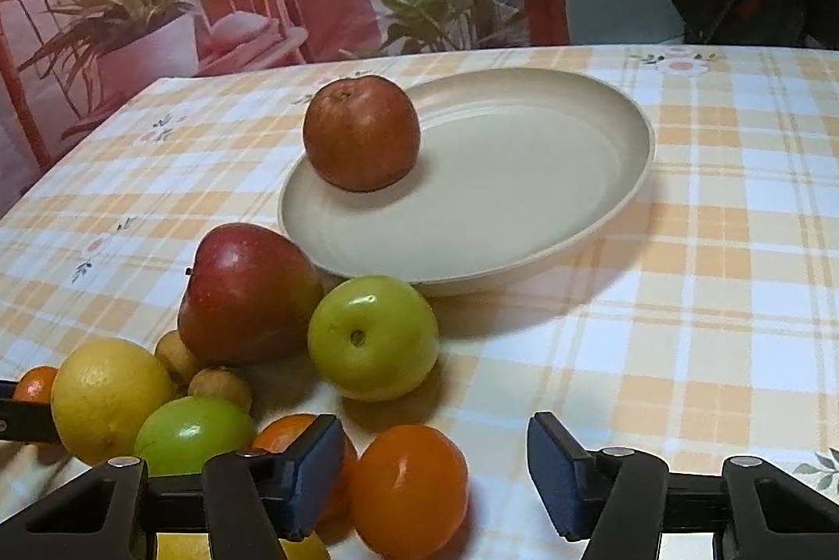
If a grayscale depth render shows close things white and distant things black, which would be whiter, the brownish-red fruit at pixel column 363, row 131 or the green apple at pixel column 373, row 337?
the green apple
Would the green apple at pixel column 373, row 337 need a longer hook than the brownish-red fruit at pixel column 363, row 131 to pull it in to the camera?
no
